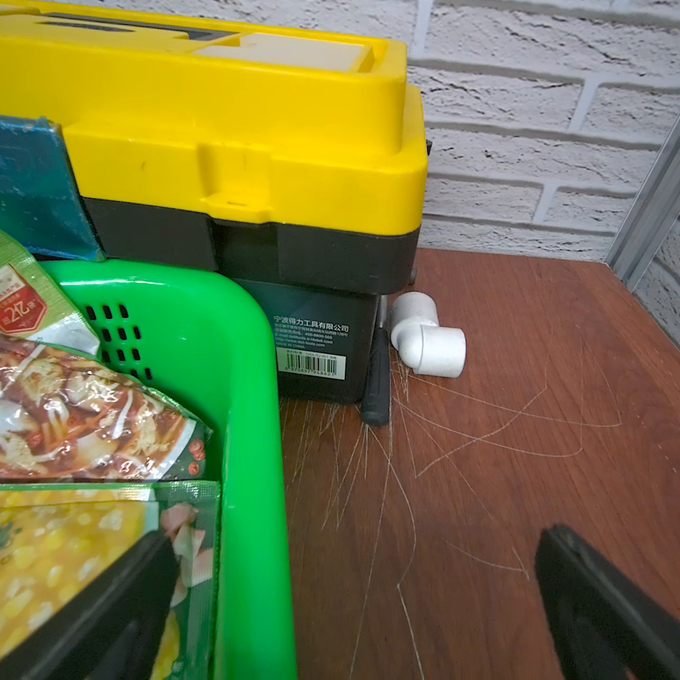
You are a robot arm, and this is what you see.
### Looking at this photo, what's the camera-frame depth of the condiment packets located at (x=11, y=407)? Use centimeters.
Looks like 16.0cm.

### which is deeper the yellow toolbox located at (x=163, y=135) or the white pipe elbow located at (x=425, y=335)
The white pipe elbow is the farther one.

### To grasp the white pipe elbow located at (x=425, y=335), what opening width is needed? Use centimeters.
3.6cm or so.

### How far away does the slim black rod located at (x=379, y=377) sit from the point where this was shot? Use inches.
It's about 10.5in away.

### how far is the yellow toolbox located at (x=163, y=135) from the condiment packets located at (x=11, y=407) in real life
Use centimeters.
Roughly 12.3cm in a straight line.

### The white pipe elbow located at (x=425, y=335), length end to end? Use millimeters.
I'd guess 80mm.

